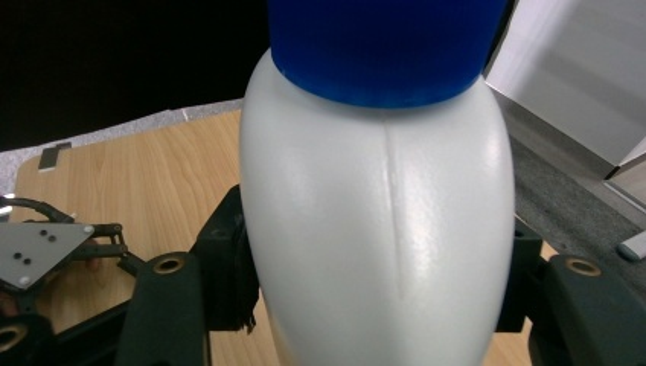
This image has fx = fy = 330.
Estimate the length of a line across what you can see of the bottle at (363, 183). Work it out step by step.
Real size ≈ 5.5 cm
Endpoints: (241, 183), (512, 183)
Size in the image = 512 − 241 = 271 px
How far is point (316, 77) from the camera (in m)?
0.061
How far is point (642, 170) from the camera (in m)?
1.388
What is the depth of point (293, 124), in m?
0.064
